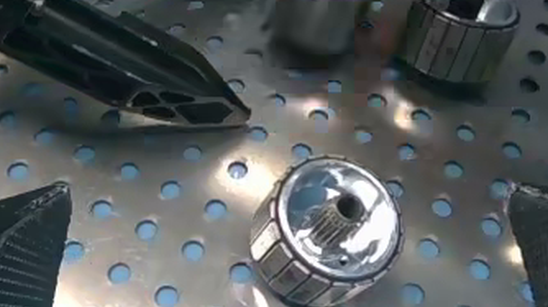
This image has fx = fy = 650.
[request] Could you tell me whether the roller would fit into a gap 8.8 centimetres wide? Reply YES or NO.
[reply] YES
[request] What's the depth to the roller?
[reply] approx. 16.1 centimetres
